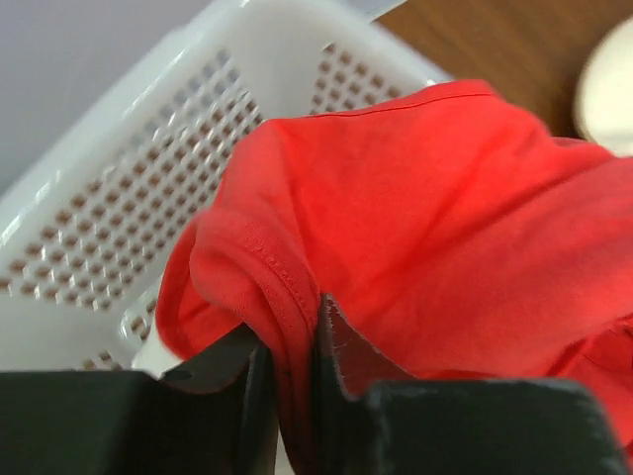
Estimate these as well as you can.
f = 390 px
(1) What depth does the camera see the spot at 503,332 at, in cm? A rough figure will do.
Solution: 13 cm
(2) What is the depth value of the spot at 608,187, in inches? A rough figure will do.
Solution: 5 in
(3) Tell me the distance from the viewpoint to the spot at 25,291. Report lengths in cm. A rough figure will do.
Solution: 19 cm
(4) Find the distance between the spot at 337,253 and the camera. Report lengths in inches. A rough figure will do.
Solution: 6 in
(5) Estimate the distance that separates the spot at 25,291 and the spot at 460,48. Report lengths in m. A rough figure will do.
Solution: 0.33 m
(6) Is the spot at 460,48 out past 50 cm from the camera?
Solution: no
